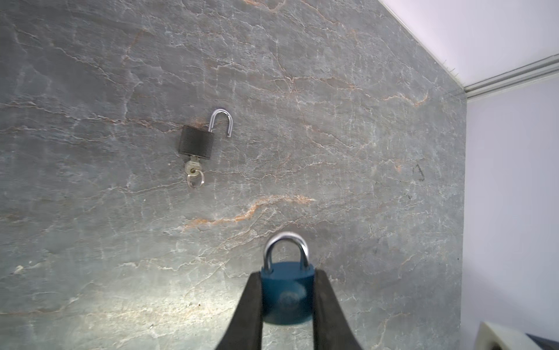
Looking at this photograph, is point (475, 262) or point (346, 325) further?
point (475, 262)

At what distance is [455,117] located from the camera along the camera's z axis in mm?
541

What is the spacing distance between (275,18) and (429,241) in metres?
0.511

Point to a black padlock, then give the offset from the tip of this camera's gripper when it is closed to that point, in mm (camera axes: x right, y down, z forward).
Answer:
(196, 144), offset (-92, -79, 116)

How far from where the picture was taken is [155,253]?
7.76 inches

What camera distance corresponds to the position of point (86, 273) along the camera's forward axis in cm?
17.2

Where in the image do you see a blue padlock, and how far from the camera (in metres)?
[287,291], 0.081 metres

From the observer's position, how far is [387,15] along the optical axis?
0.417 m

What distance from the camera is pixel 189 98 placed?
22.1 cm

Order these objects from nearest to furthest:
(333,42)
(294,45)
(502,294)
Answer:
(294,45) < (333,42) < (502,294)

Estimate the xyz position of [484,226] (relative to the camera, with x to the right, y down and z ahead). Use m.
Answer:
(0.523, 0.132, 0.510)

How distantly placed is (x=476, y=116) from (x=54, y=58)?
87.5 centimetres

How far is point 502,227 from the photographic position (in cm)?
48.6

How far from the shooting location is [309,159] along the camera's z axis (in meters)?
0.295

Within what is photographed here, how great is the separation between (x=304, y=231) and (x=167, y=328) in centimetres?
18.3

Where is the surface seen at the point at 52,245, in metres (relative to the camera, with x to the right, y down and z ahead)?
(-0.192, 0.057, 0.163)

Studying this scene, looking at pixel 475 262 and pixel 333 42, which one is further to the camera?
pixel 475 262

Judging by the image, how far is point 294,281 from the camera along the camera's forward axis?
8.3 cm

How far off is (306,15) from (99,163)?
0.329 meters
